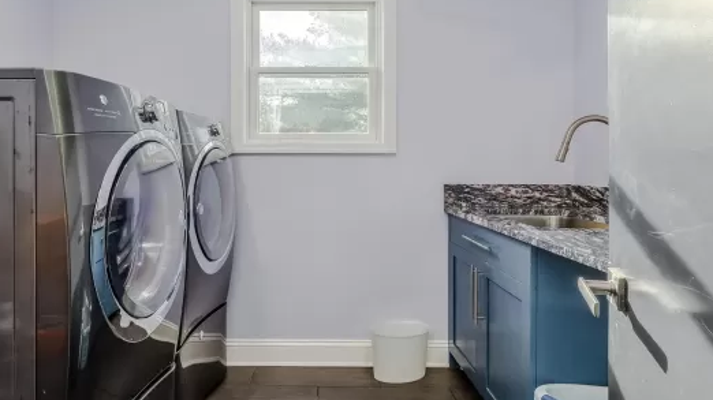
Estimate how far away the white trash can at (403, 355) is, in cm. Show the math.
Edge pixels: (400, 319), (400, 383)
True span: about 31.6 cm
Span in pixels = 383 - 319 = 64 px
Focal length: about 540 px
Depth = focal length * true span / span in pixels = 540 * 31.6 / 64 = 266.6 cm
